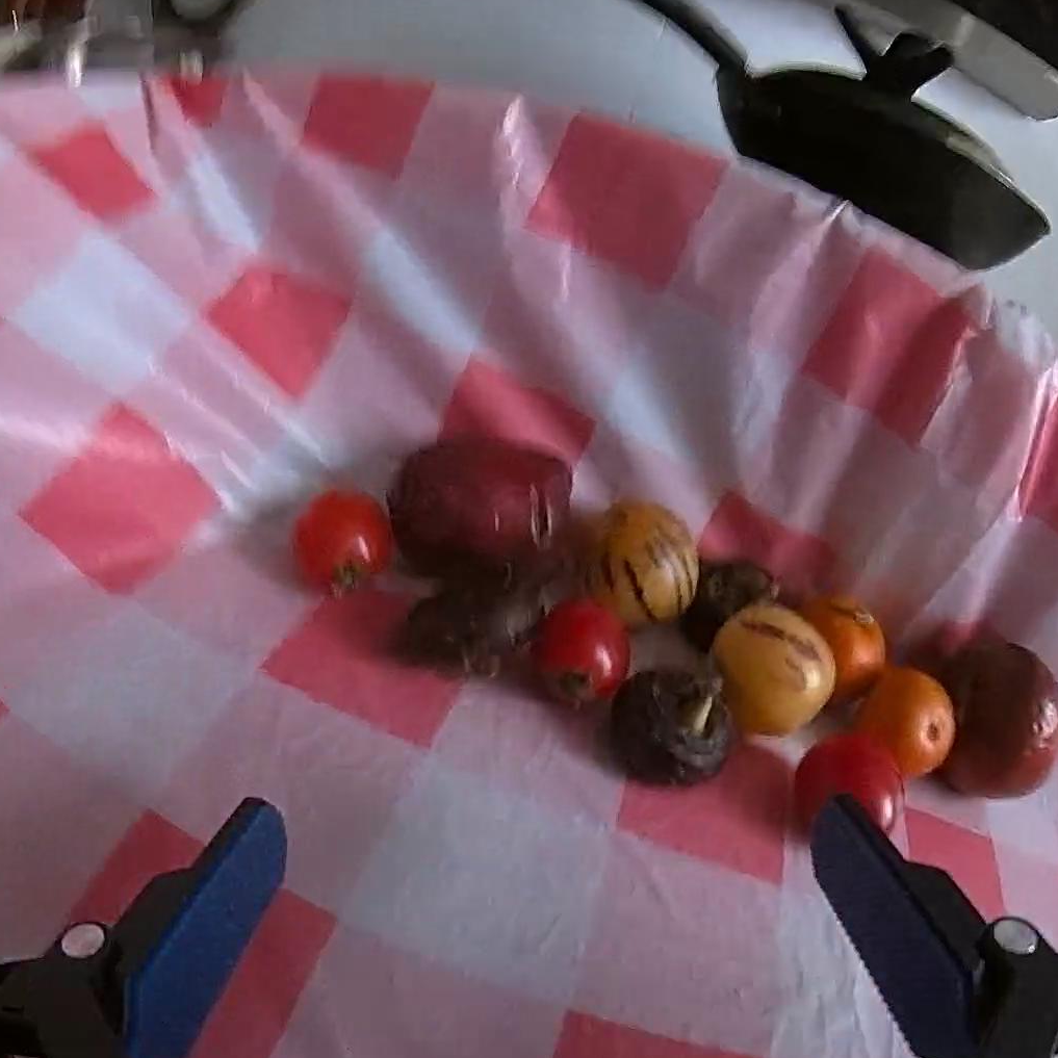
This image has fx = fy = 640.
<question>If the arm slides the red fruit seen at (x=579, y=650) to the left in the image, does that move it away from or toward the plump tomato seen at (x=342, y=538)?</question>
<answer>Toward.</answer>
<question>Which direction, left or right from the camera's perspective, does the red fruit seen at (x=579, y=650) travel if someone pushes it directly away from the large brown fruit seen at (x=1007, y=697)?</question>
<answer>Left.</answer>
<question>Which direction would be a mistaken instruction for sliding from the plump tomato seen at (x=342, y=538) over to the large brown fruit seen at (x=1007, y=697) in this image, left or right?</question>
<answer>Left.</answer>
